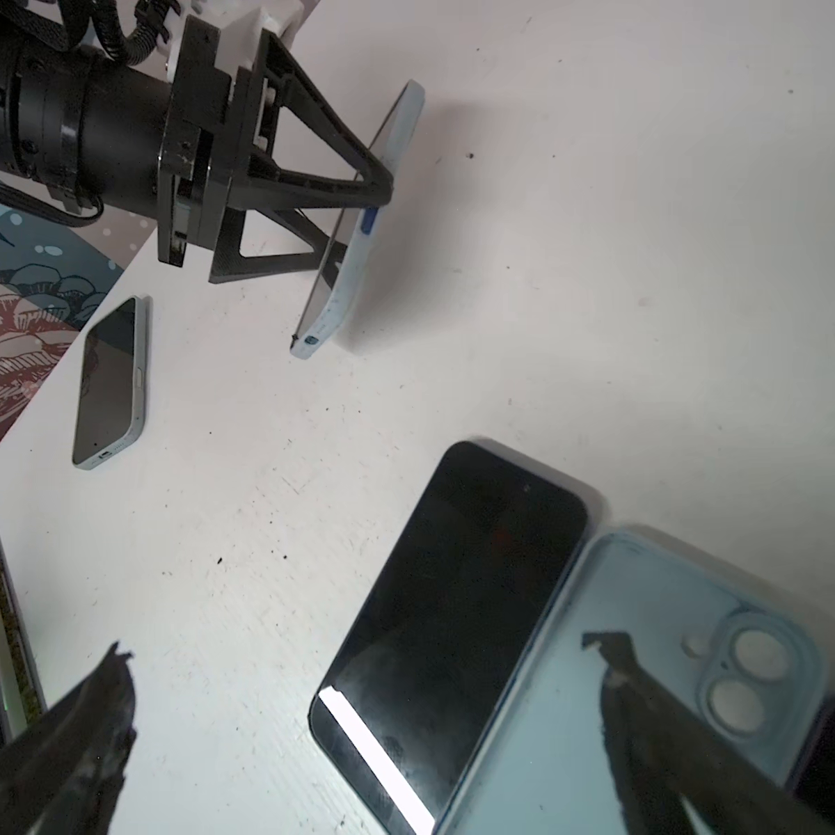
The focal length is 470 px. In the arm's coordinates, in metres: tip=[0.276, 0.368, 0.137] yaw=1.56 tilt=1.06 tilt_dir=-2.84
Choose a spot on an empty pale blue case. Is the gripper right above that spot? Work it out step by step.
Empty pale blue case: pixel (554, 710)
Spot straight below the gripper: (507, 683)
Error right in the image ≈ 0.015 m
Error up in the image ≈ -0.008 m
Image right, in the arm's axes = (cos(yaw), sin(yaw)) = (cos(1.56), sin(1.56)) = (0.011, 1.000)
Image up, in the arm's axes = (-sin(yaw), cos(yaw)) = (-1.000, 0.011)
Move = error right × image right + error up × image up = 0.015 × (0.011, 1.000) + (-0.008) × (-1.000, 0.011) = (0.008, 0.015) m
Goal = tip + move = (0.276, 0.368) + (0.008, 0.015) = (0.284, 0.383) m
Distance to move = √(0.008² + 0.015²) = 0.017 m
Lined up (within 0.02 m)? 0.017 < 0.02, so yes
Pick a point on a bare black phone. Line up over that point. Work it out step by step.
Bare black phone: pixel (454, 592)
Spot straight below the gripper: (507, 683)
Error right in the image ≈ -0.017 m
Error up in the image ≈ 0.034 m
Image right, in the arm's axes = (cos(yaw), sin(yaw)) = (cos(1.56), sin(1.56)) = (0.011, 1.000)
Image up, in the arm's axes = (-sin(yaw), cos(yaw)) = (-1.000, 0.011)
Move = error right × image right + error up × image up = -0.017 × (0.011, 1.000) + 0.034 × (-1.000, 0.011) = (-0.034, -0.017) m
Goal = tip + move = (0.276, 0.368) + (-0.034, -0.017) = (0.242, 0.351) m
Distance to move = √((-0.034)² + (-0.017)²) = 0.038 m
Already lined up (within 0.02 m)? 0.038 ≥ 0.02, so no
